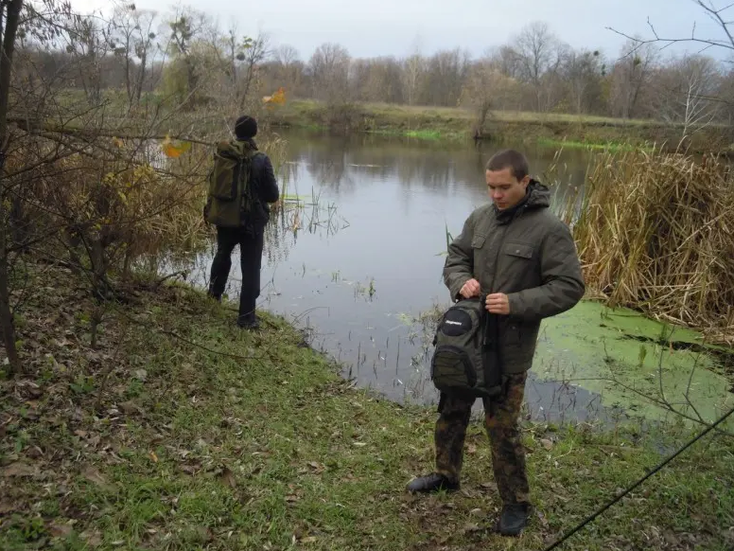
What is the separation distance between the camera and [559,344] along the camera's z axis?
6654 mm

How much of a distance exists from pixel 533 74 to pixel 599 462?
55.9 m

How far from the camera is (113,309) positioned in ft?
15.3

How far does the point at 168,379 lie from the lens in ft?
13.4

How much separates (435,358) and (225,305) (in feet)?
12.0

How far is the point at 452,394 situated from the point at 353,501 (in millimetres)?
878

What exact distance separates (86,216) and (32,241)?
66.0 inches

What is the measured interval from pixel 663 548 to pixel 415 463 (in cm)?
141

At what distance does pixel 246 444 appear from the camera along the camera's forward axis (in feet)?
11.7

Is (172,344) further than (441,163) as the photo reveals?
No

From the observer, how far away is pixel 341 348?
6.33 meters

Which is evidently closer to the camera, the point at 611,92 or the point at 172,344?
the point at 172,344

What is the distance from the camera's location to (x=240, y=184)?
5115 millimetres

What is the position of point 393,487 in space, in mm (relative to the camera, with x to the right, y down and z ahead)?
(147, 1192, 3438)

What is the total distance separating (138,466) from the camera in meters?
3.01

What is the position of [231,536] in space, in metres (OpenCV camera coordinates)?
(-0.61, 1.16, 2.72)

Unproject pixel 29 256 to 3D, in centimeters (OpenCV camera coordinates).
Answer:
(-254, -15, 459)

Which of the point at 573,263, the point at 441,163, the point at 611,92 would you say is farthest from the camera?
the point at 611,92

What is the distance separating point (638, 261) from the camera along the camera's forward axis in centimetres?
767

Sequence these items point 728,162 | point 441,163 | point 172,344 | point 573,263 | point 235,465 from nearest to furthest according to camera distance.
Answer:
1. point 573,263
2. point 235,465
3. point 172,344
4. point 728,162
5. point 441,163

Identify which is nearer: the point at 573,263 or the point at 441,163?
the point at 573,263

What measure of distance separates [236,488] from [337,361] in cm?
294

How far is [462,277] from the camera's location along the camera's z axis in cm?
295
